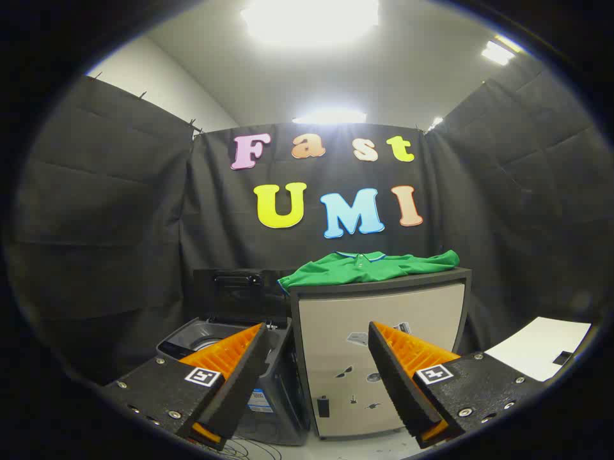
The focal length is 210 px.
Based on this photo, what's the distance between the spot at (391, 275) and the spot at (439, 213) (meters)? approx. 1.000 meters
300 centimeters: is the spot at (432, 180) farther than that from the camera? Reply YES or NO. NO
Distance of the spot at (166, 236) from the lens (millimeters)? approx. 986 millimeters
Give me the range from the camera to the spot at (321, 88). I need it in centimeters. approx. 213.4 centimeters
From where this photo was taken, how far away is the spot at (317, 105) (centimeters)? approx. 250.7 centimeters
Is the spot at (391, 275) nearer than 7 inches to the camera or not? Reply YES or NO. NO
